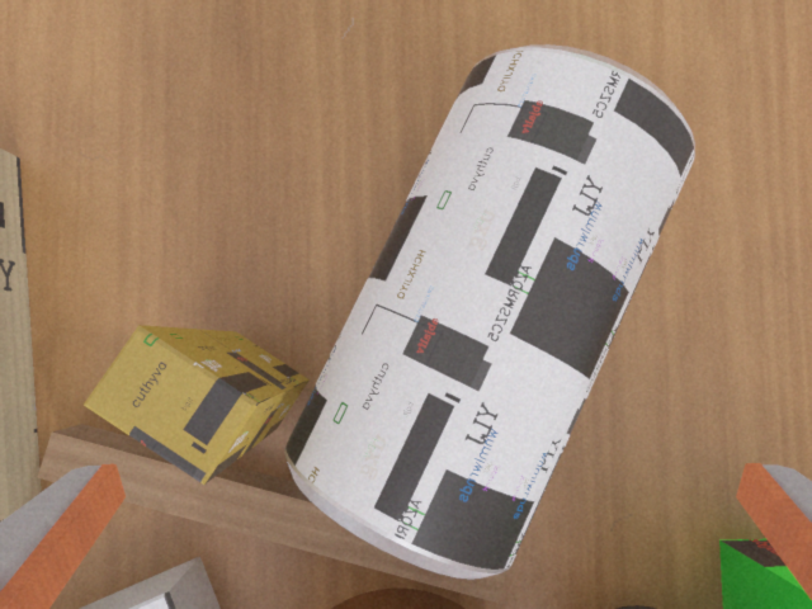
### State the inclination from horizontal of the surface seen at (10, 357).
90 degrees

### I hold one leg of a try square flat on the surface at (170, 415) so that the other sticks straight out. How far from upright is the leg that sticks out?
0 degrees

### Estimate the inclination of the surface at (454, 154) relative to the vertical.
38 degrees

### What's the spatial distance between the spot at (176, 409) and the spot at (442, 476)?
2.2 inches

